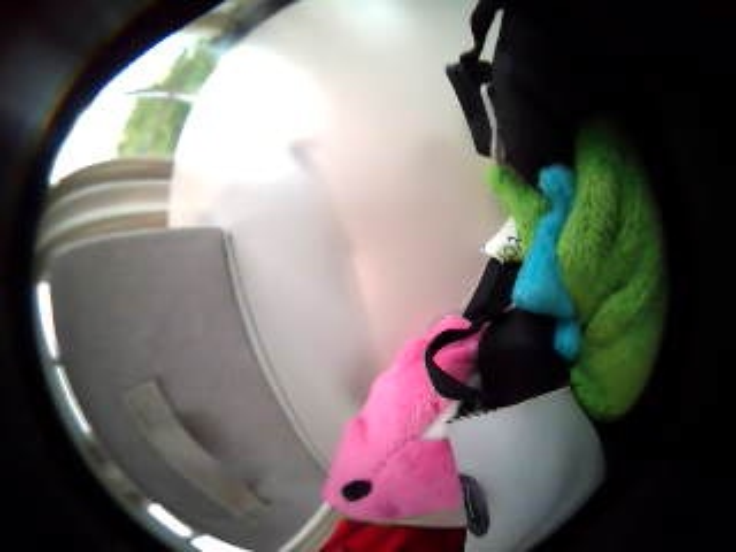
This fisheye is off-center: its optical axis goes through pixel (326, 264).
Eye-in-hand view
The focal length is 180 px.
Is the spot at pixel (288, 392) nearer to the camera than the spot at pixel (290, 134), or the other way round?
The spot at pixel (290, 134).
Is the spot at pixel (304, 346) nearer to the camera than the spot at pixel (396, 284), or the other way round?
The spot at pixel (396, 284).
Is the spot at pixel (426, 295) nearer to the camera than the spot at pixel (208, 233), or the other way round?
The spot at pixel (426, 295).
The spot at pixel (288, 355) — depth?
4.6 inches.
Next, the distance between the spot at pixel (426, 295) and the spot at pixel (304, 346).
3.2 inches.
